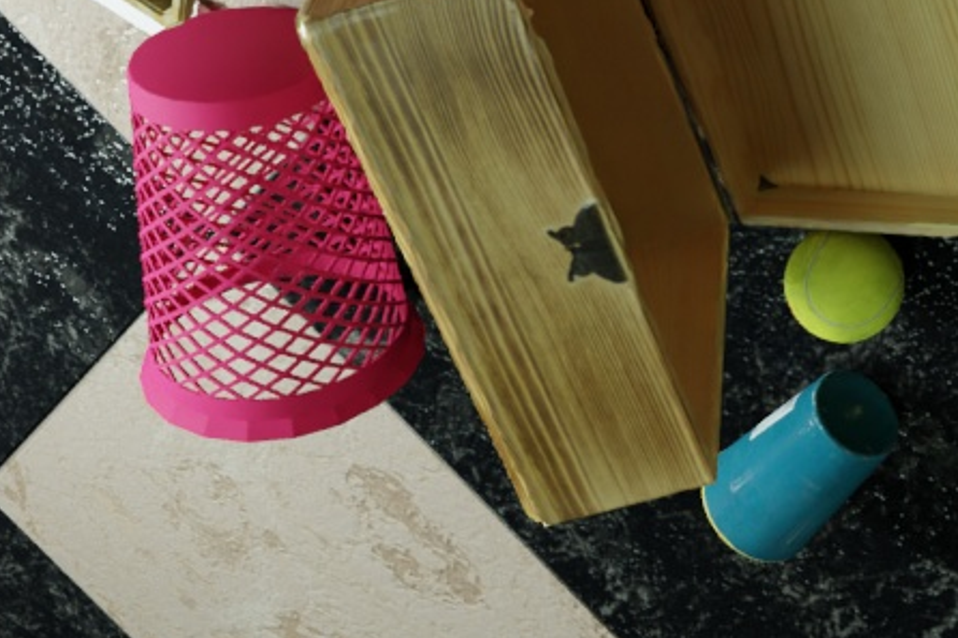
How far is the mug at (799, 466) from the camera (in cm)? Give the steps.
Endpoints: (874, 381), (723, 541)
Physical size ≈ 13.1 cm
Apparent size = √((874 − 723)² + (541 − 381)²) = 220 px
Focal length ≈ 1970 px
Depth = focal length × physical size ÷ apparent size = 1970 × 13.1 ÷ 220 = 117.3 cm
